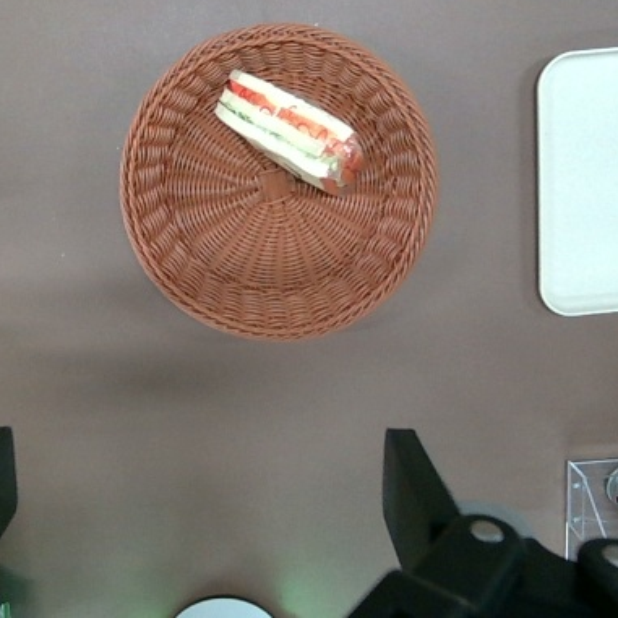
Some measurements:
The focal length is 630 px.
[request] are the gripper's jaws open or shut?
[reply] the gripper is open.
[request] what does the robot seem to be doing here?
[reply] it seems to be moving food into or out of a basket.
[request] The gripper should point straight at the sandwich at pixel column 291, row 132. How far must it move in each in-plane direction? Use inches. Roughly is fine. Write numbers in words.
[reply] two inches right; three inches up
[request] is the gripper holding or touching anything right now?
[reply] nothing that i can see
